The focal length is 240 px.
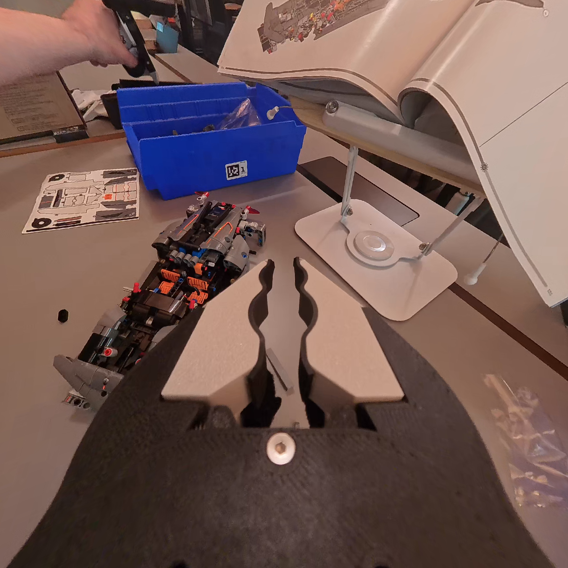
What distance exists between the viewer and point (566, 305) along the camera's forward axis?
0.330 m

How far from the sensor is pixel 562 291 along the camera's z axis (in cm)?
18.4

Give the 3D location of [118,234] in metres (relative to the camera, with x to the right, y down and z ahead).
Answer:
(-0.246, -0.074, 0.355)

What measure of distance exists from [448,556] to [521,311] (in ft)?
1.384

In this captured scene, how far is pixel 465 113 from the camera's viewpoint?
163 millimetres

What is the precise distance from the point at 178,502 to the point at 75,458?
0.093ft

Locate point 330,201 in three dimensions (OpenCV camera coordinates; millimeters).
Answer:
(89, -156, 452)

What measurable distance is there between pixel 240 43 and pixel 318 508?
411 millimetres

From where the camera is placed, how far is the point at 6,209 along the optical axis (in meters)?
0.366

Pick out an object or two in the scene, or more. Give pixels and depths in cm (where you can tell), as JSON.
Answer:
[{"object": "blue bin", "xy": [215, 153], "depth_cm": 38.5}, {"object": "sticker sheet", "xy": [83, 199], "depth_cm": 39.3}, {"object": "half-built lego car", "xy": [190, 270], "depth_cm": 28.3}, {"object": "instruction book", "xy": [399, 55], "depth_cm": 20.0}, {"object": "clear parts bag", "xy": [529, 442]}]

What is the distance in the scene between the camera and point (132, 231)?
1.184ft

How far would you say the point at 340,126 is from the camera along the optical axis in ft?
0.813

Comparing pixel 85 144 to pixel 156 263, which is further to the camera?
pixel 85 144

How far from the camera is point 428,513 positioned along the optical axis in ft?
0.136

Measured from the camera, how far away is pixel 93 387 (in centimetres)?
20.2

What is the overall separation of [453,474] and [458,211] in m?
2.023

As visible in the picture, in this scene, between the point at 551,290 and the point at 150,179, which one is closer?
the point at 551,290

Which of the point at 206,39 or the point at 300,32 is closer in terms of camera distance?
the point at 300,32
